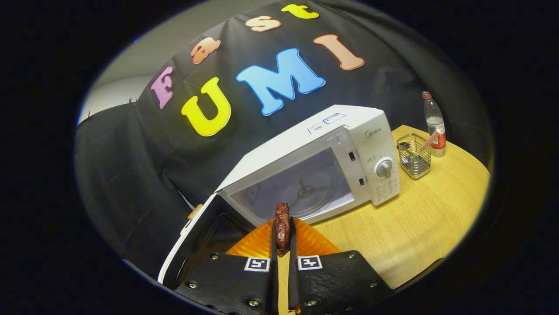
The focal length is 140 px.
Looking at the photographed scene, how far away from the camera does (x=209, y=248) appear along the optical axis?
190 mm

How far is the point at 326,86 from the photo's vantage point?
54.9 cm

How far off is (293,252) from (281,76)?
2.338 feet

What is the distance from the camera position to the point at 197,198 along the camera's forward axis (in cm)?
83.1

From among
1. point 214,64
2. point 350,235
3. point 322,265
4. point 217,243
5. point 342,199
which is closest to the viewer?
point 322,265

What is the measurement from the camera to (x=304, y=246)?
84 mm

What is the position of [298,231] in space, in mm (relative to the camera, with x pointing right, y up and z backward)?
(13, -65, -107)

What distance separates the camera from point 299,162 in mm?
237

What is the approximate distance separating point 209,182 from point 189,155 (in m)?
0.22

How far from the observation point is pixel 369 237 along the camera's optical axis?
0.22 meters

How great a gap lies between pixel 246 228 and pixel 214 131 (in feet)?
1.95

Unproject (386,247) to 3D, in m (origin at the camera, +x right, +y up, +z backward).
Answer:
(0.200, -0.187, -0.171)

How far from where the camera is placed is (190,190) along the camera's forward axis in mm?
808

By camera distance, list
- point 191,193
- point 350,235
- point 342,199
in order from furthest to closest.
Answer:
1. point 191,193
2. point 342,199
3. point 350,235

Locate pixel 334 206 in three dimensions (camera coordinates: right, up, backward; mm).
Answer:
(125, -121, -321)

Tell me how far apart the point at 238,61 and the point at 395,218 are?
36.64 inches

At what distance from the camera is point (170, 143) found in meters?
0.70

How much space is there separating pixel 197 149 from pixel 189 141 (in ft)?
0.25

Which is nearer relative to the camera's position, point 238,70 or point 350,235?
point 350,235

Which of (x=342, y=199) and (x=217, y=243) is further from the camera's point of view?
(x=342, y=199)

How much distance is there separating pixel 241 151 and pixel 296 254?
69.4 centimetres

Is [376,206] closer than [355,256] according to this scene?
No

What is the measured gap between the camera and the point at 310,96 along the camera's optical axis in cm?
58.1
